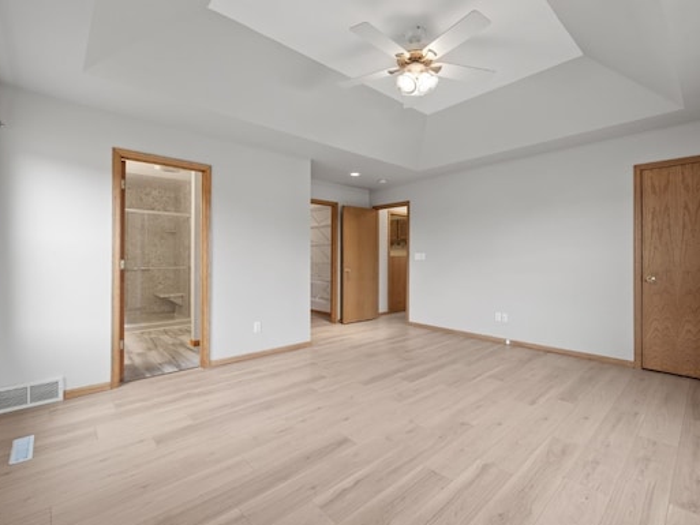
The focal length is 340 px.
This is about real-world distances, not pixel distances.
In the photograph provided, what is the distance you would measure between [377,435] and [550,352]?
2933mm

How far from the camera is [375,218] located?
644cm

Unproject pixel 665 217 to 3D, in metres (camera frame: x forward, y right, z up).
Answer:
(3.32, 3.15, 0.45)

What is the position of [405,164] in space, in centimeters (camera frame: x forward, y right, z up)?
(470, 78, 136)

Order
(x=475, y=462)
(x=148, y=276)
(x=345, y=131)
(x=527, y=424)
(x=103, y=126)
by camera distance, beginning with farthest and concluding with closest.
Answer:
(x=148, y=276) > (x=345, y=131) > (x=103, y=126) > (x=527, y=424) > (x=475, y=462)

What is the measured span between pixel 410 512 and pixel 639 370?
3274 mm

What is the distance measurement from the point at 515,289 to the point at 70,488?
454 cm

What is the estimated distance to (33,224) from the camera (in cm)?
276

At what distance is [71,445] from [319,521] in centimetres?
172

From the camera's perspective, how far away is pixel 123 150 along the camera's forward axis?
315 centimetres

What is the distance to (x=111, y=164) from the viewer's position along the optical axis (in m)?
3.08

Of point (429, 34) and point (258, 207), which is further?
point (258, 207)

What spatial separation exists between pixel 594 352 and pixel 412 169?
3172mm

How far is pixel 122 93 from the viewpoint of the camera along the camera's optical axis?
2692 millimetres

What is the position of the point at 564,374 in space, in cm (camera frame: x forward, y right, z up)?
(338, 214, -111)

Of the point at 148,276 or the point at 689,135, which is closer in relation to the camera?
the point at 689,135

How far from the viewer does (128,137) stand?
3176 mm

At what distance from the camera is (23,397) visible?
2716mm

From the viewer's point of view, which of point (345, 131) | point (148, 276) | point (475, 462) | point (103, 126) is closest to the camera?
point (475, 462)

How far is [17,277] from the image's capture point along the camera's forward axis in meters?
2.71

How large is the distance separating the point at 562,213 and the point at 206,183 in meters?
4.07

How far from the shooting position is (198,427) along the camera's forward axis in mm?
2406

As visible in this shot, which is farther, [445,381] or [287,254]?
[287,254]
